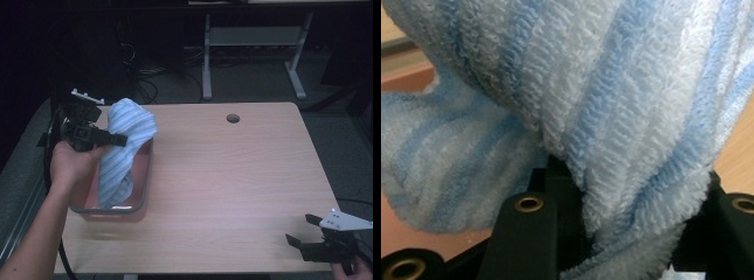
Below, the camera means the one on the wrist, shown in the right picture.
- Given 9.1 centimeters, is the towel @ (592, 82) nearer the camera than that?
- Yes.
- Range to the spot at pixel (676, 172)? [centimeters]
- About 7.3 centimeters.
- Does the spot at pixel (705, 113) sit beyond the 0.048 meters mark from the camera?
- Yes.
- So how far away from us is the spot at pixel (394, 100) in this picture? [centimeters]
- Maybe 12.3 centimeters.
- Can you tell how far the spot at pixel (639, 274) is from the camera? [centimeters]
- I'd say 7.7 centimeters.
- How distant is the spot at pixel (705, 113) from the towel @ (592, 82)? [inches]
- Somewhere around 1.0 inches.
